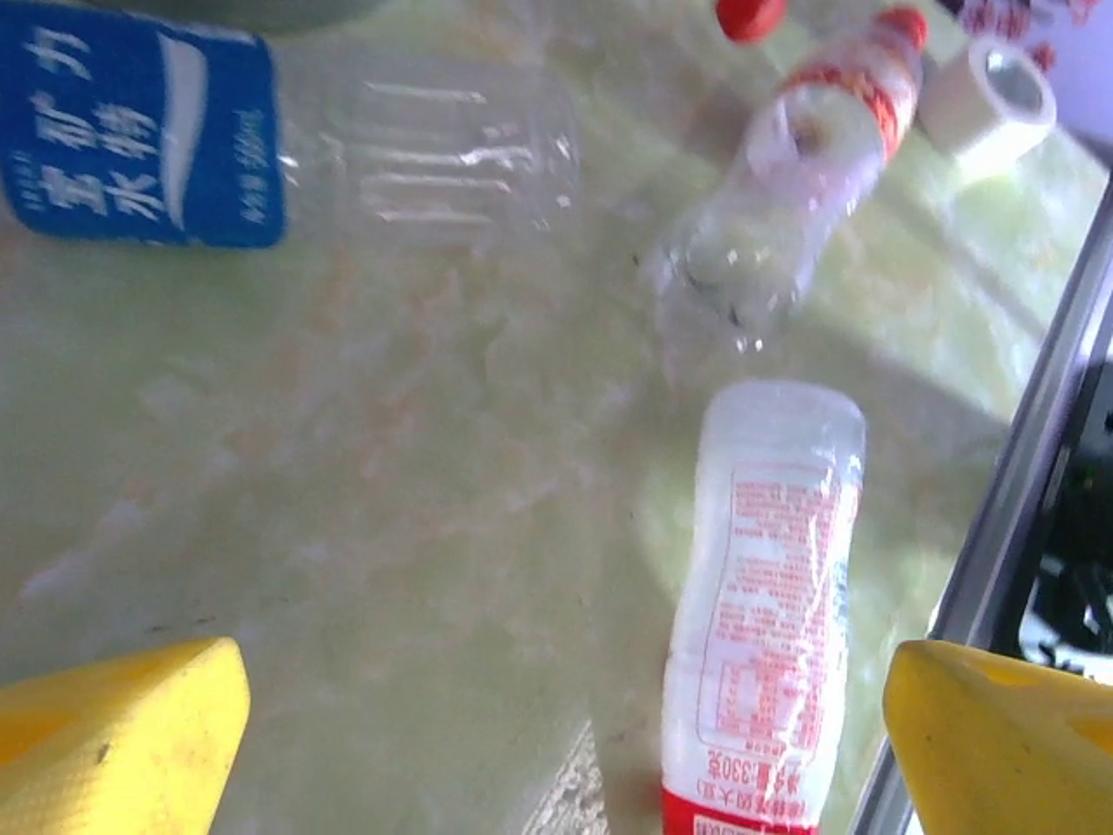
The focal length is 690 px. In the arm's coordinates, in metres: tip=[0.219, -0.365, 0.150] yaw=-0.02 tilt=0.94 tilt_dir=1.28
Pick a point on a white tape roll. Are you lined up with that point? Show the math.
White tape roll: pixel (986, 103)
Spot straight below the gripper: (415, 660)
Offset right in the picture ≈ 0.278 m
Offset up in the picture ≈ 0.295 m
Picture right, in the arm's axes = (cos(yaw), sin(yaw)) = (cos(-0.02), sin(-0.02)) = (1.000, -0.020)
Picture up, in the arm's axes = (-sin(yaw), cos(yaw)) = (0.020, 1.000)
Move = offset right · picture right + offset up · picture up = 0.278 · (1.000, -0.020) + 0.295 · (0.020, 1.000) = (0.284, 0.289) m
New position = tip + move = (0.219, -0.365) + (0.284, 0.289) = (0.503, -0.076) m
Distance to move = √(0.284² + 0.289²) = 0.405 m
Lined up (within 0.02 m)? 0.405 ≥ 0.02, so no
